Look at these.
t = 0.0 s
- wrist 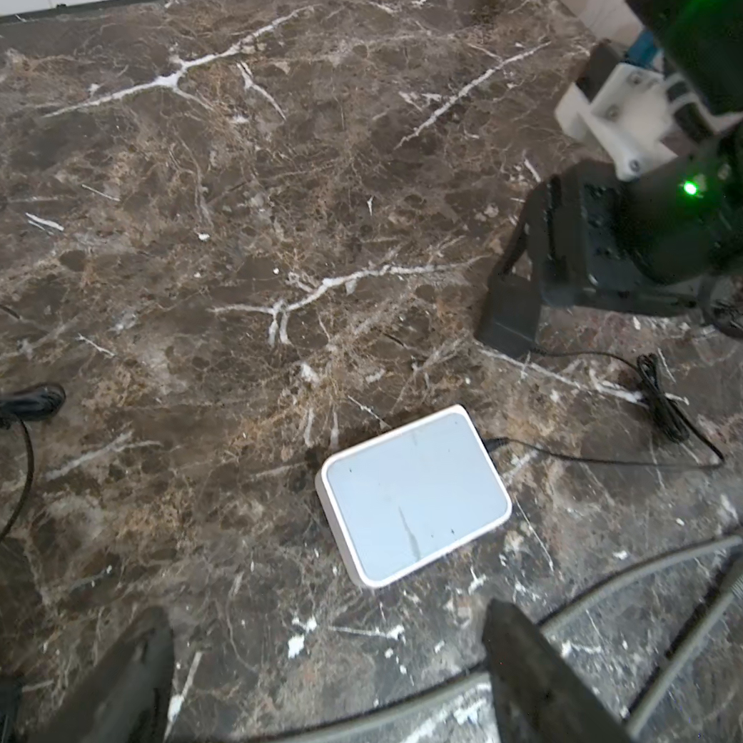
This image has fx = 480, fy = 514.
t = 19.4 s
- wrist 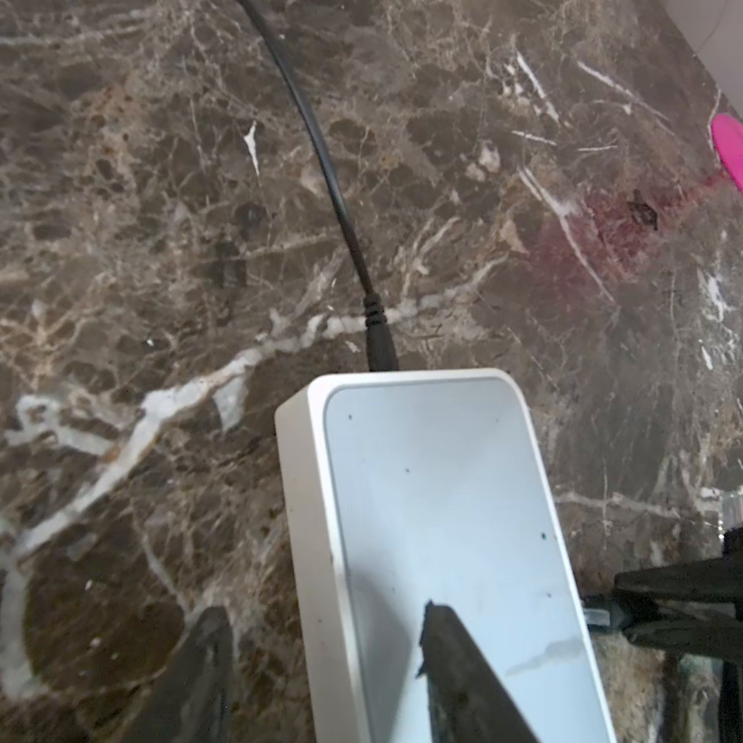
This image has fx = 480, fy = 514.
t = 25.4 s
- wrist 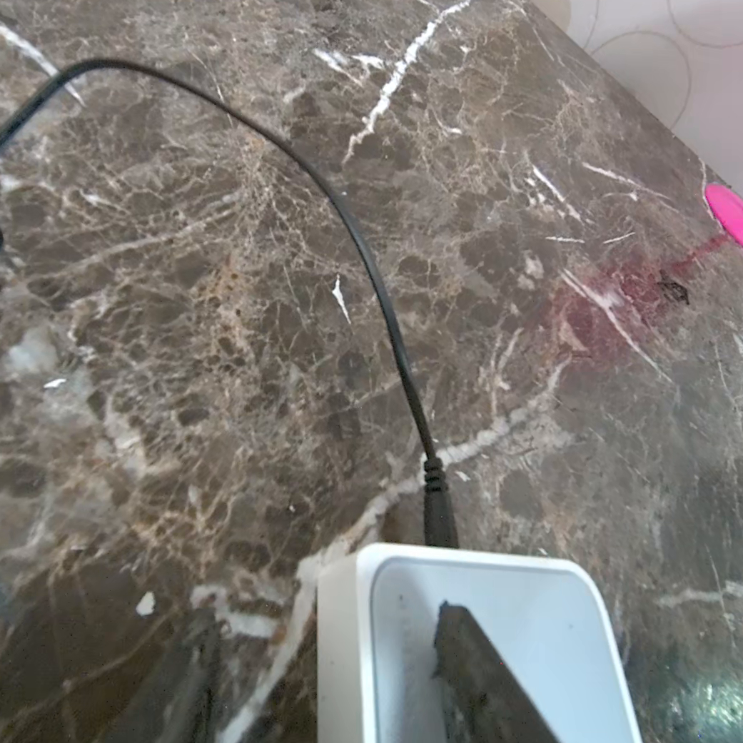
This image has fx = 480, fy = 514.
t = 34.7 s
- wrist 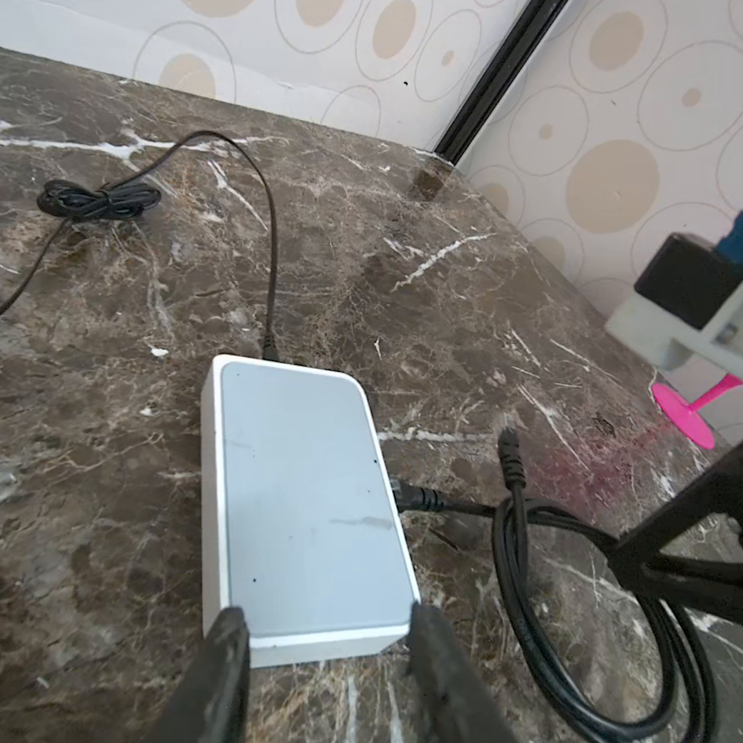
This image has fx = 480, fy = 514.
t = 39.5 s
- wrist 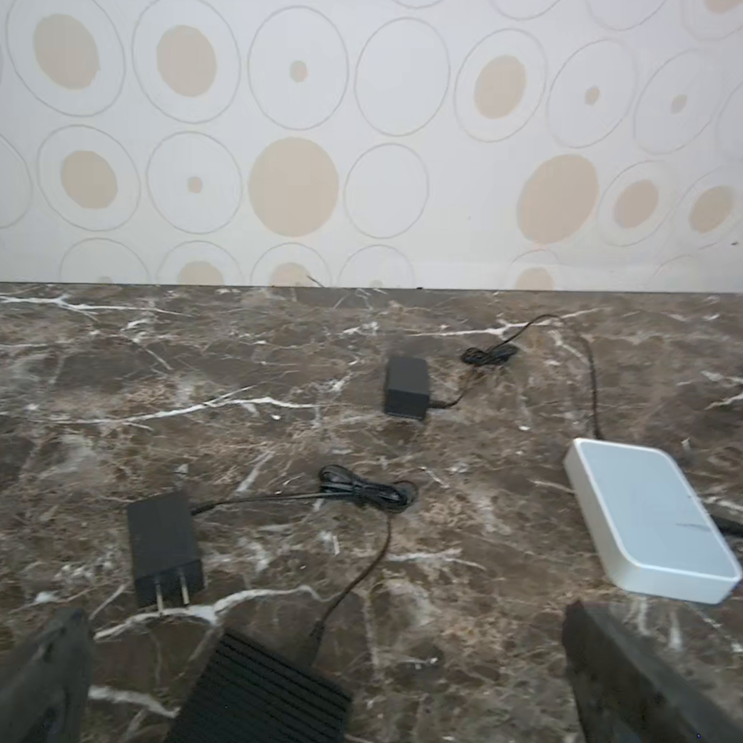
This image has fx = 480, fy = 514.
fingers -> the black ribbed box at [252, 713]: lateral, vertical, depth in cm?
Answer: 3.0 centimetres left, then 12.6 centimetres down, then 5.7 centimetres forward
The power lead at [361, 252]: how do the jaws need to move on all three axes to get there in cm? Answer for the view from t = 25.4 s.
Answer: 1.5 centimetres right, then 4.2 centimetres up, then 11.4 centimetres forward
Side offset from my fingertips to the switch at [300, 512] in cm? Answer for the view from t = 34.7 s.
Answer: 0.8 centimetres left
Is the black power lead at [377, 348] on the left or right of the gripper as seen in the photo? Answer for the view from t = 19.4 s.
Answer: Right
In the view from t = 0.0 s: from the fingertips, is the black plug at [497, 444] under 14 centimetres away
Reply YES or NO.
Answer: NO
